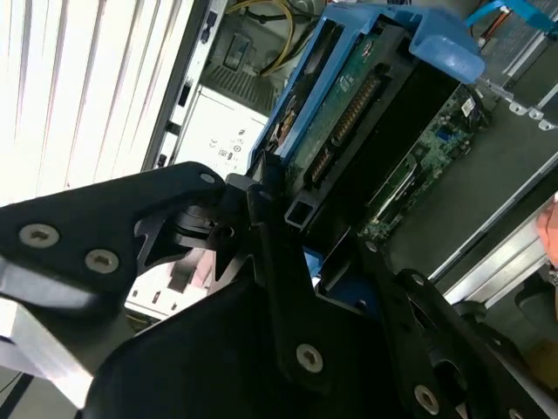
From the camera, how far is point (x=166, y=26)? 16.5 inches
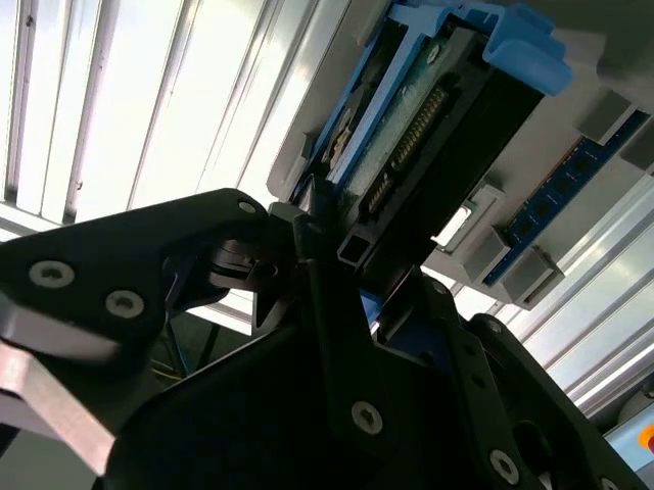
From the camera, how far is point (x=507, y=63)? 3.2 inches
